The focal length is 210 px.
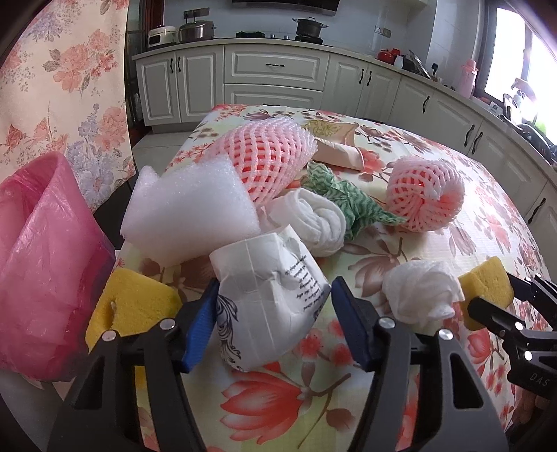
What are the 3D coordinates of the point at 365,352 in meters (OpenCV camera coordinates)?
(0.033, 0.046, 0.065)

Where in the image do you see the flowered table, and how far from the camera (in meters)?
(279, 410), 0.094 meters

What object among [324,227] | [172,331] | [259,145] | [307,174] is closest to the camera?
[172,331]

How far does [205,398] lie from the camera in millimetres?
94

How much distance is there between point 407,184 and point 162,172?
1404 millimetres

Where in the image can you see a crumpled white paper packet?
(268, 299)

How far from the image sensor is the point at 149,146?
1.446 meters

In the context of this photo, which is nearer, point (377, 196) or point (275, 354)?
point (275, 354)

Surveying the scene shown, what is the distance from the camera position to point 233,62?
3.835ft

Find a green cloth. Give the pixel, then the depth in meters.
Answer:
[348,205], 0.164 meters

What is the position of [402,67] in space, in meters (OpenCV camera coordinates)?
(0.985, -1.261, 1.102)

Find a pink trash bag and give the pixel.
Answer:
[41, 260]

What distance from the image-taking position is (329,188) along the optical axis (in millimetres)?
180

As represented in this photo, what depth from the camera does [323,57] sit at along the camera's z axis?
3.702ft

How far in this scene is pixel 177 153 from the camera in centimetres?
25.0

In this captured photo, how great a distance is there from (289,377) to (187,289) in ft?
0.302

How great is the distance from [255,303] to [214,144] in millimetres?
141

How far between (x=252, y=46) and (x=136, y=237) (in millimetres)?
1598

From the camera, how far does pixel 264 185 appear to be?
156 millimetres

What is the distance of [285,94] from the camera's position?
136.8 cm
